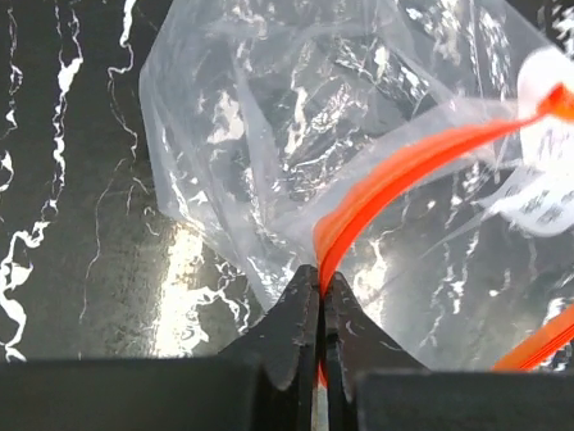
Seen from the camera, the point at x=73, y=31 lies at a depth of 40 cm.
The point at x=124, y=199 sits 40 cm from the camera.
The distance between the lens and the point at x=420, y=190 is 40 cm.
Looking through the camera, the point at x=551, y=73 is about 40 cm away.
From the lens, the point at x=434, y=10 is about 40 cm away.
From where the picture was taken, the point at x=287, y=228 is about 40 cm away.
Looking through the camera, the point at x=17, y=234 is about 40 cm away.
